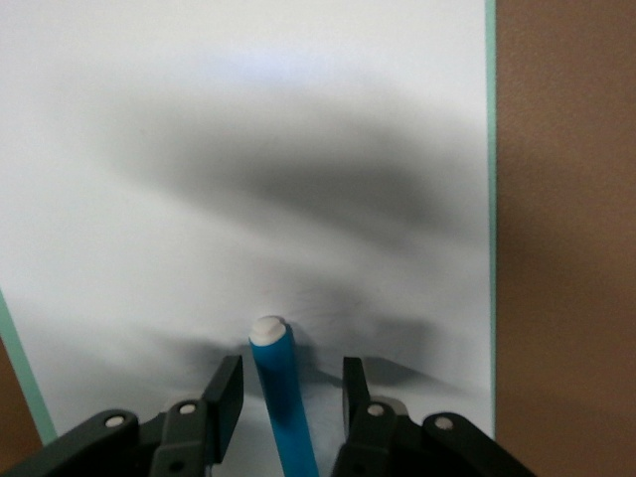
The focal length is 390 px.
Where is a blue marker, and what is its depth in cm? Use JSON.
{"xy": [280, 398], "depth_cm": 15.7}
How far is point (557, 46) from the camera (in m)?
0.13
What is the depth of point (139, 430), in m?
0.11
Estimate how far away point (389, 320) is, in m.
0.16
